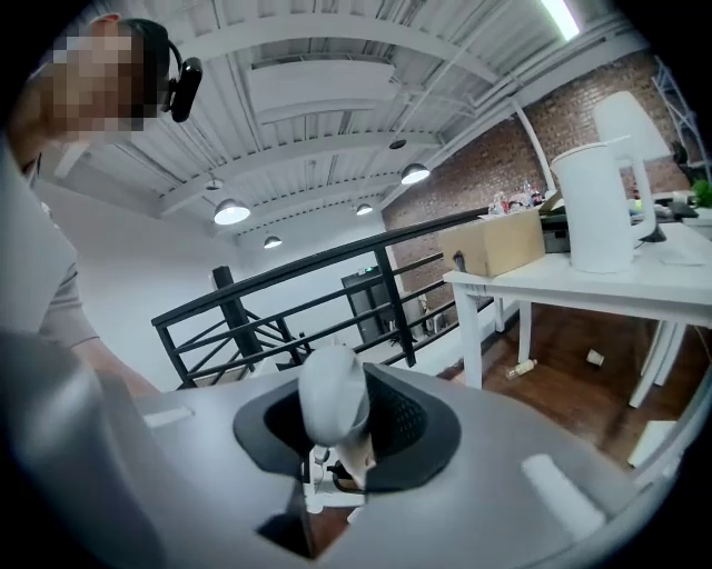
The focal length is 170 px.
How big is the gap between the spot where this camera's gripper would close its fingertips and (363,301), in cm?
647.8

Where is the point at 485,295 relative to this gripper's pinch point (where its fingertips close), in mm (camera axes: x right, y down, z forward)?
(403, -12, 311)

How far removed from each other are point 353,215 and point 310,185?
7.347ft

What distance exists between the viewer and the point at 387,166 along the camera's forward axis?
3898 mm

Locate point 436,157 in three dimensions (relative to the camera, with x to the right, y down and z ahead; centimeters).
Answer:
(188.2, -275.1, 297.0)

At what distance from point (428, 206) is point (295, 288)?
4.71 meters

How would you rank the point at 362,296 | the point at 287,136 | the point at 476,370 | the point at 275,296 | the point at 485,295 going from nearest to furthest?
the point at 485,295 < the point at 476,370 < the point at 287,136 < the point at 275,296 < the point at 362,296

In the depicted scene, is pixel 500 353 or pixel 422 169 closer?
pixel 500 353

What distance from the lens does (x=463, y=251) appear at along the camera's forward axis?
430 mm

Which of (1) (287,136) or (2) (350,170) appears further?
(2) (350,170)

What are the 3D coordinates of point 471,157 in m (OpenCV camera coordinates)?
(2.311, -2.403, 2.381)

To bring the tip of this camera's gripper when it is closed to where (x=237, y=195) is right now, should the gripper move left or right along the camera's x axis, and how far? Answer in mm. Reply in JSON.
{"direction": "left", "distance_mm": 2439}

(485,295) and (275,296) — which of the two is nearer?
(485,295)

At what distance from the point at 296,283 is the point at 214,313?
2784mm

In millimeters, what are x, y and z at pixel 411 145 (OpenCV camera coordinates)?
(1155, -2652, 2621)

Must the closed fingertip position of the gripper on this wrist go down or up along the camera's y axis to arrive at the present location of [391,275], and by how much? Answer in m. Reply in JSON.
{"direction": "up", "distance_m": 0.089}

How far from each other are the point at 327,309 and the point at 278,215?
138.09 inches

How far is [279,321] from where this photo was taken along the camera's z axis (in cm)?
318.2

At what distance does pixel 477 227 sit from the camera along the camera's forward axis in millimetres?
334

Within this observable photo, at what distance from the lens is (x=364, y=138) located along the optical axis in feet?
7.78

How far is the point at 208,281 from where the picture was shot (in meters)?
2.99

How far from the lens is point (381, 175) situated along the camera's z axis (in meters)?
4.37

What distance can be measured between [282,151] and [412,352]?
3110mm

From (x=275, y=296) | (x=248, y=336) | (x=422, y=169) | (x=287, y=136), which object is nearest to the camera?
(x=248, y=336)

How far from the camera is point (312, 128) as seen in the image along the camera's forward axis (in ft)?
6.49

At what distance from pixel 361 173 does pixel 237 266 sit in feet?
14.84

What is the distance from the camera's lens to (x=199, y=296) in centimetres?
258.5
